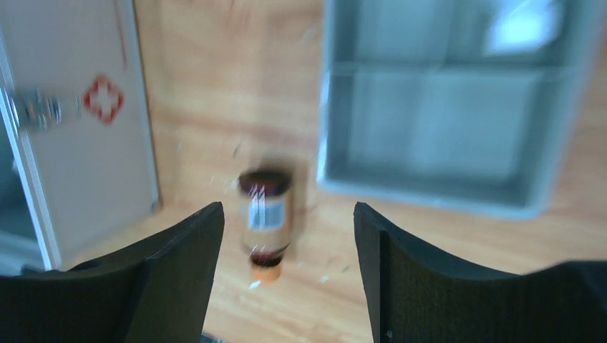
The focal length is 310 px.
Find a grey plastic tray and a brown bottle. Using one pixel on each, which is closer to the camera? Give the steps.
Grey plastic tray: at (447, 121), depth ≈ 21.9 cm
Brown bottle: at (266, 194), depth ≈ 24.3 cm
Comparison: 21.9 < 24.3
Closer: grey plastic tray
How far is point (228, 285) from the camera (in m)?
0.342
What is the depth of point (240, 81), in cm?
26.6
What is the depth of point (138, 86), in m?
0.295
